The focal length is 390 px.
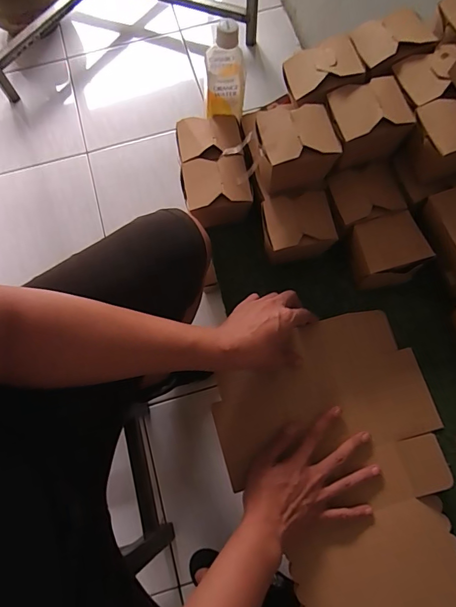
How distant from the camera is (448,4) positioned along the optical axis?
0.565 meters

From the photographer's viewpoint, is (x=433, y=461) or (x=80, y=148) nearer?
(x=433, y=461)

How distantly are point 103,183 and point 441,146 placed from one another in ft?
3.491

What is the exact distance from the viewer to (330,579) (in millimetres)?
509

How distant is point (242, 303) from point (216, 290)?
0.501m

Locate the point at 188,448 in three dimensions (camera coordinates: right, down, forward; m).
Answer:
(-0.099, 0.361, 0.982)

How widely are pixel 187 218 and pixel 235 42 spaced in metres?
0.263

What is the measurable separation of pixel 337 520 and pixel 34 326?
1.472ft

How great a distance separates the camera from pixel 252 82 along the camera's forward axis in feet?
4.714

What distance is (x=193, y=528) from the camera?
0.906 meters

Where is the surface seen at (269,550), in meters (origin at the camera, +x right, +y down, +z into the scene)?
(0.046, 0.276, 0.439)

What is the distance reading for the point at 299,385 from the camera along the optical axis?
59.0 cm

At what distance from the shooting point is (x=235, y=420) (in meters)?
0.572

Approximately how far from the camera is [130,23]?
1536 mm

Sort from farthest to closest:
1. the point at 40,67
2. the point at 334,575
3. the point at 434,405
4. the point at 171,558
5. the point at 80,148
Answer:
the point at 40,67 → the point at 80,148 → the point at 171,558 → the point at 434,405 → the point at 334,575

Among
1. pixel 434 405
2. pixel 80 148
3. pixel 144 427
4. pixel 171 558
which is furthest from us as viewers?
pixel 80 148

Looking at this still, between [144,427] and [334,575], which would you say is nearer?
[334,575]

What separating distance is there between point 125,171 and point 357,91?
91.6cm

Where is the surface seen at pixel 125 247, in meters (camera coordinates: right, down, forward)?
(-0.135, -0.074, 0.521)

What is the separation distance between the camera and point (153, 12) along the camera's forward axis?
1.497 meters

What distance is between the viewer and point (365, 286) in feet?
2.005

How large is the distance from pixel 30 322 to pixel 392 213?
0.495 meters

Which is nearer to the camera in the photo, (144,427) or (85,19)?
(144,427)
